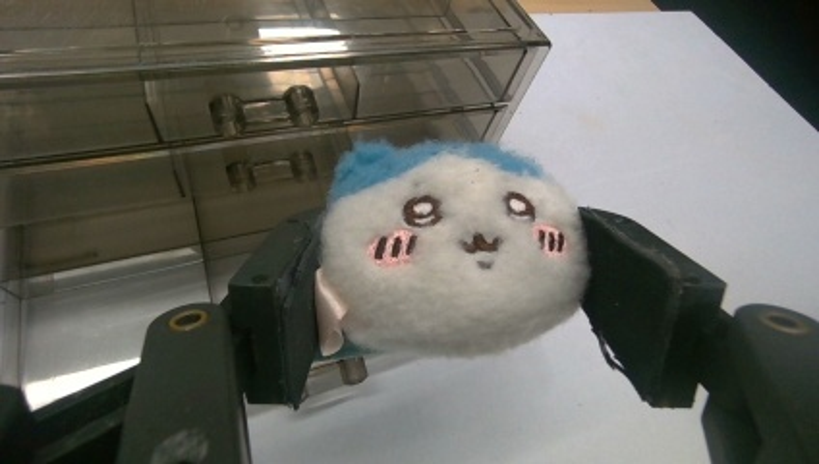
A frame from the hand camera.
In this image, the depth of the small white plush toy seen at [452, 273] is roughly 72 millimetres.
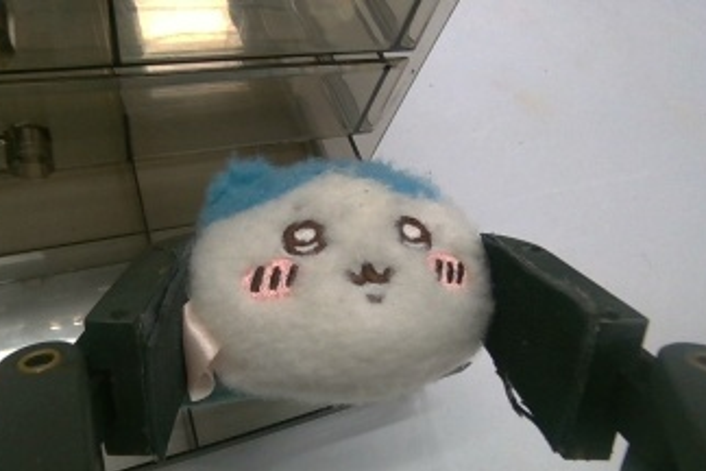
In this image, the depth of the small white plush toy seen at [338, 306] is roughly 71 millimetres.
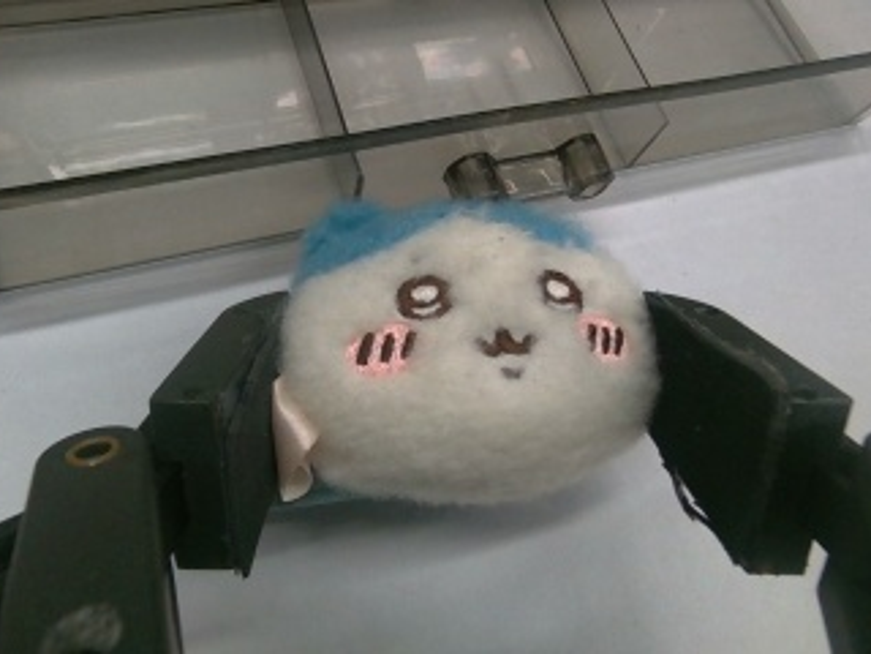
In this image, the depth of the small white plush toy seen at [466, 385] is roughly 71 millimetres.
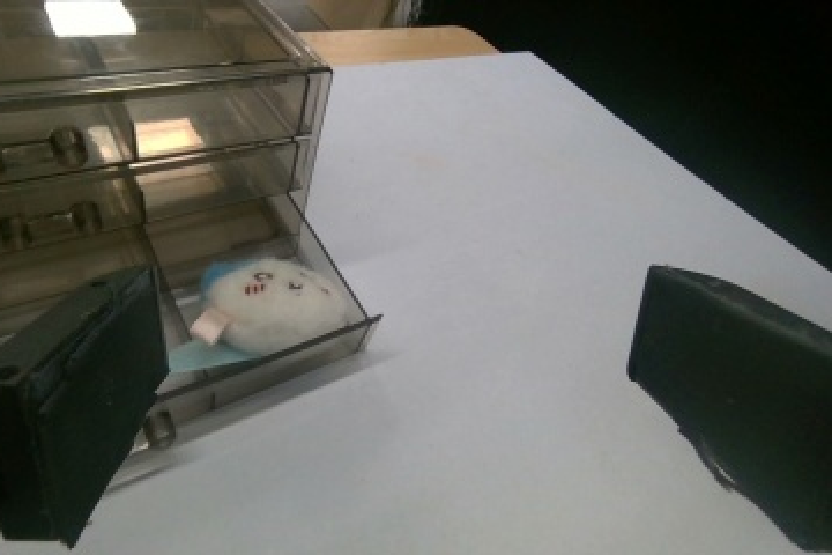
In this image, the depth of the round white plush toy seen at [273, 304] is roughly 204 millimetres.
